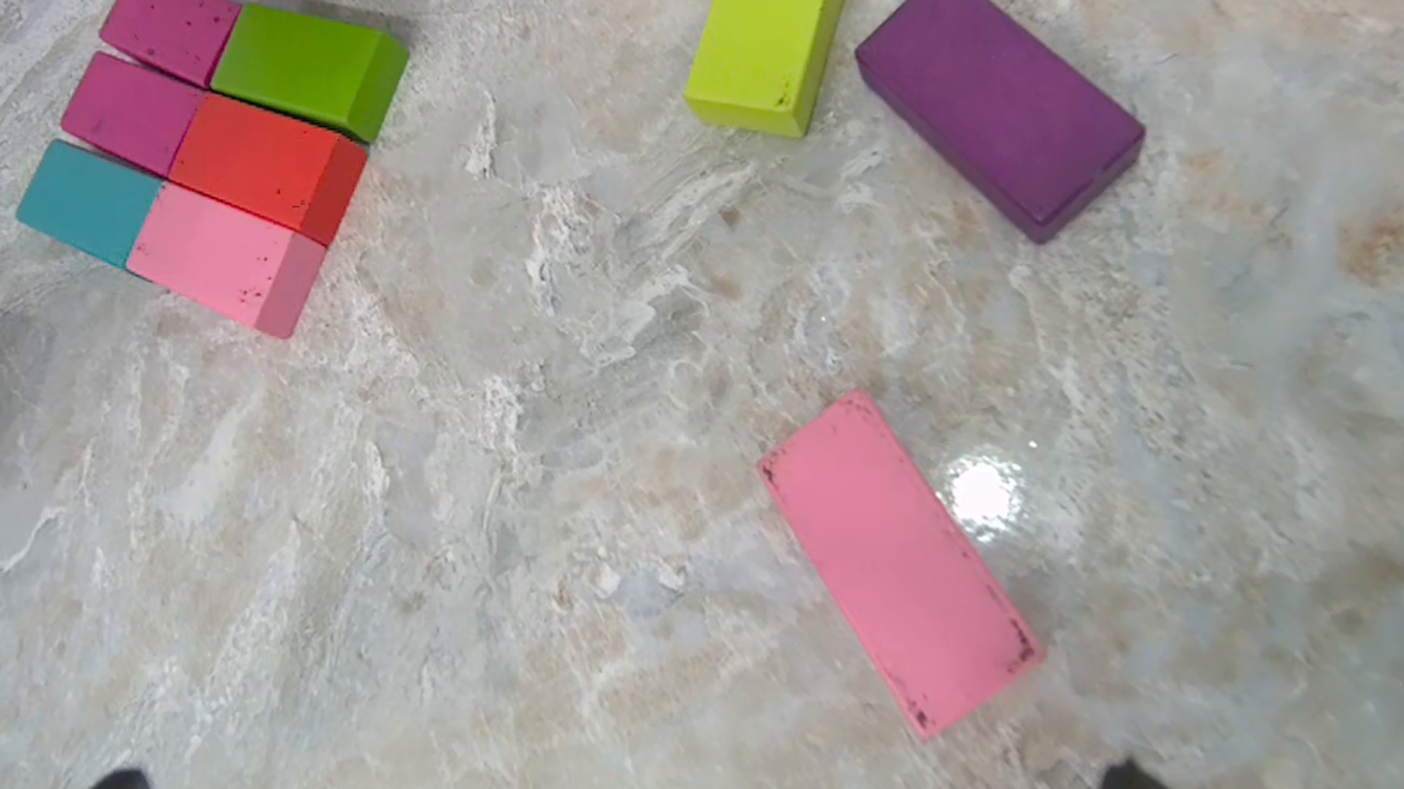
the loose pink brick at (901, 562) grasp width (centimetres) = 3
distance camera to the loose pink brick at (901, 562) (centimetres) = 19
